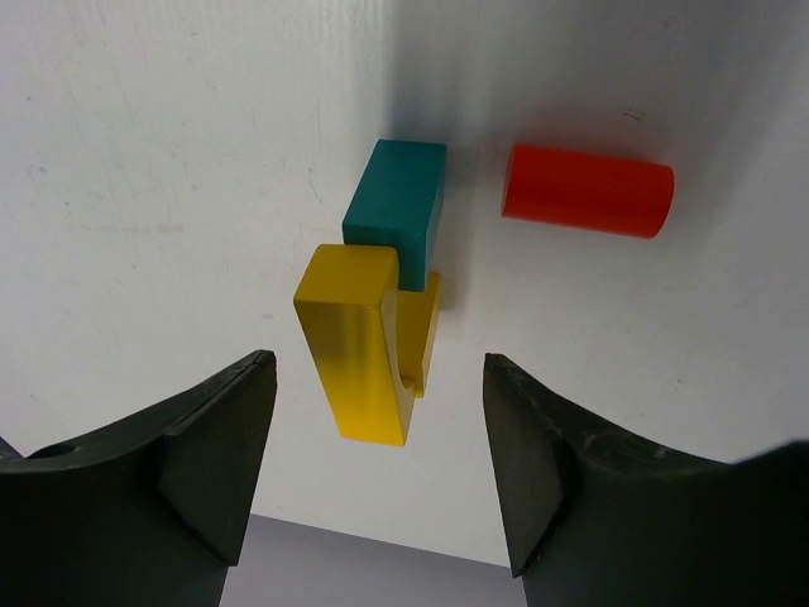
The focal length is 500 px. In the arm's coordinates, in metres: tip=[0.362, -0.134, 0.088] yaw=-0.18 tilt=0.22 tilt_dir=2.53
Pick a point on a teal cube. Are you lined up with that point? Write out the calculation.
Teal cube: pixel (395, 211)
Going straight down, the gripper lands at: (377, 364)
Gap right in the image ≈ -0.001 m
Gap up in the image ≈ 0.032 m
Image right, in the arm's axes = (cos(yaw), sin(yaw)) = (cos(-0.18), sin(-0.18)) = (0.984, -0.179)
Image up, in the arm's axes = (-sin(yaw), cos(yaw)) = (0.179, 0.984)
Move = gap right * image right + gap up * image up = -0.001 * (0.984, -0.179) + 0.032 * (0.179, 0.984) = (0.005, 0.032) m
Goal = tip + move = (0.362, -0.134) + (0.005, 0.032) = (0.367, -0.102) m
Distance to move = sqrt(0.005^2 + 0.032^2) = 0.032 m
Lined up (within 0.02 m)? 0.032 >= 0.02, so no
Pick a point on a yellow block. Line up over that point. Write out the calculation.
Yellow block: pixel (346, 296)
Going straight down, the gripper lands at: (377, 364)
Gap right in the image ≈ -0.008 m
Gap up in the image ≈ 0.025 m
Image right, in the arm's axes = (cos(yaw), sin(yaw)) = (cos(-0.18), sin(-0.18)) = (0.984, -0.179)
Image up, in the arm's axes = (-sin(yaw), cos(yaw)) = (0.179, 0.984)
Move = gap right * image right + gap up * image up = -0.008 * (0.984, -0.179) + 0.025 * (0.179, 0.984) = (-0.003, 0.026) m
Goal = tip + move = (0.362, -0.134) + (-0.003, 0.026) = (0.359, -0.108) m
Distance to move = sqrt((-0.003)^2 + 0.026^2) = 0.026 m
Lined up before the move (within 0.02 m)? 0.026 >= 0.02, so no
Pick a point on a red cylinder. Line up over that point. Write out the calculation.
Red cylinder: pixel (558, 186)
Going straight down, the gripper lands at: (377, 364)
Gap right in the image ≈ 0.047 m
Gap up in the image ≈ 0.033 m
Image right, in the arm's axes = (cos(yaw), sin(yaw)) = (cos(-0.18), sin(-0.18)) = (0.984, -0.179)
Image up, in the arm's axes = (-sin(yaw), cos(yaw)) = (0.179, 0.984)
Move = gap right * image right + gap up * image up = 0.047 * (0.984, -0.179) + 0.033 * (0.179, 0.984) = (0.052, 0.024) m
Goal = tip + move = (0.362, -0.134) + (0.052, 0.024) = (0.414, -0.110) m
Distance to move = sqrt(0.052^2 + 0.024^2) = 0.057 m
Lined up before the move (within 0.02 m)? 0.057 >= 0.02, so no
